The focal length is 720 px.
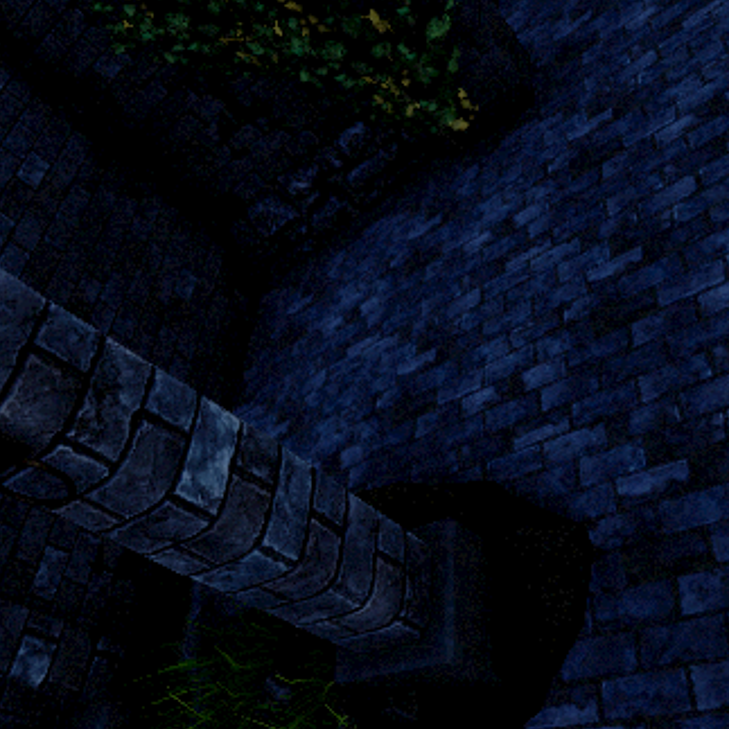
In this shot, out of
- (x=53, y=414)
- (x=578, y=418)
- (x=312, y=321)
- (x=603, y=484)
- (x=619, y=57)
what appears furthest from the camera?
(x=312, y=321)

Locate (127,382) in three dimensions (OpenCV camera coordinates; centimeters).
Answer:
(-78, 7, 241)

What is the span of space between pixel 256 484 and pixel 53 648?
2822 millimetres

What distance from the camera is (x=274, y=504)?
2673 mm

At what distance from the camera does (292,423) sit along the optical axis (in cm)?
584

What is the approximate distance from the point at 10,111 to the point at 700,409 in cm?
575

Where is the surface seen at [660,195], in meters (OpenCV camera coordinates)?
(1.78, -1.00, 4.41)

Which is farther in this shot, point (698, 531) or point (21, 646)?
point (21, 646)

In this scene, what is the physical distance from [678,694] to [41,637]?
148 inches

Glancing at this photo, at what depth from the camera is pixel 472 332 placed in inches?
193

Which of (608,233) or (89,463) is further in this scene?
(608,233)

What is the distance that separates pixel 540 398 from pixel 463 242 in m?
1.86

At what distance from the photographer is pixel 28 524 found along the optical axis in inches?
189

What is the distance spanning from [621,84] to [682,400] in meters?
2.88

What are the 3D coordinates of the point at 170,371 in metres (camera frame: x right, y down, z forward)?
(-1.68, 0.09, 6.31)

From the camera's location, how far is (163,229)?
6.97 metres

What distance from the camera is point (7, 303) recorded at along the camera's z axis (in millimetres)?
2197

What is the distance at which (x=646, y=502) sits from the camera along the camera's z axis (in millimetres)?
3296

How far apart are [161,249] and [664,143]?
438 cm

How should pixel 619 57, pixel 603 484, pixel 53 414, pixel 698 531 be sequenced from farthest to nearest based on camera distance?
1. pixel 619 57
2. pixel 603 484
3. pixel 698 531
4. pixel 53 414

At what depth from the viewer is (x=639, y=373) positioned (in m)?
3.75

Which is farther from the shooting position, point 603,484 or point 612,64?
point 612,64

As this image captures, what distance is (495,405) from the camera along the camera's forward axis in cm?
435
